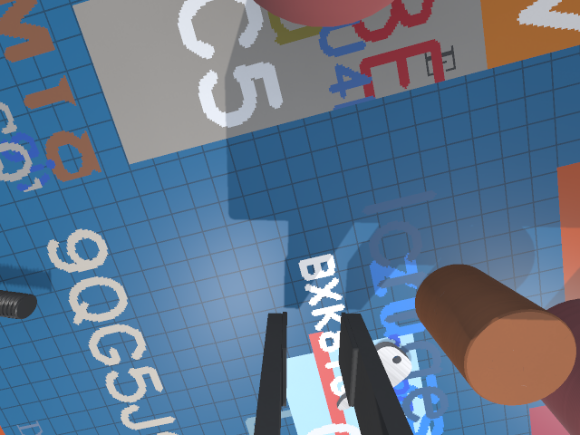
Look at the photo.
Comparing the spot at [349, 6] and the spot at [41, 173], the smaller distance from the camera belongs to the spot at [349, 6].
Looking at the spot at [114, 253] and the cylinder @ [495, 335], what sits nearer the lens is the cylinder @ [495, 335].
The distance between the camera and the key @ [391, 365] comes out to 13 centimeters.
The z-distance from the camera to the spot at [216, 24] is 10 centimeters.
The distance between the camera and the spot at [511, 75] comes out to 11 centimeters.
